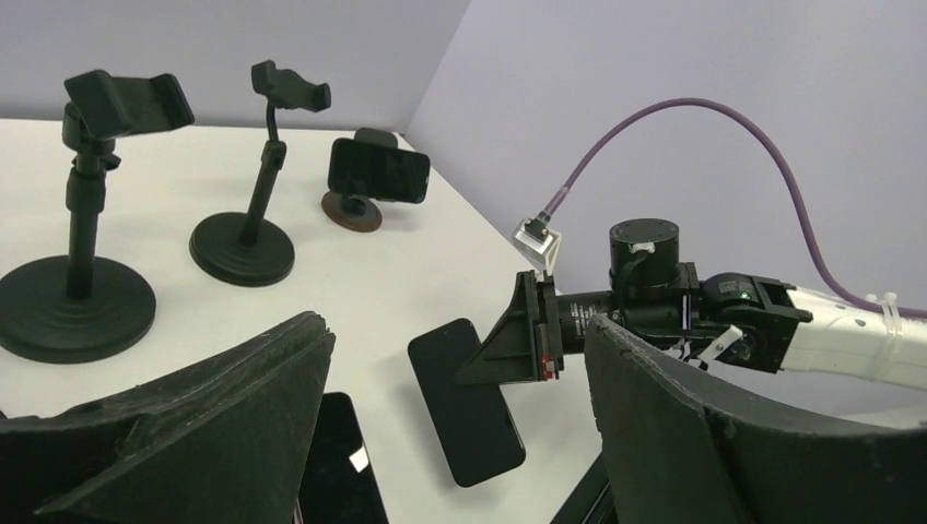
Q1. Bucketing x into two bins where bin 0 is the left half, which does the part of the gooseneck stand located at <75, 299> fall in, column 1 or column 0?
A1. column 0

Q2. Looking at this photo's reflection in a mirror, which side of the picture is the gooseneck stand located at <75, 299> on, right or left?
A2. right

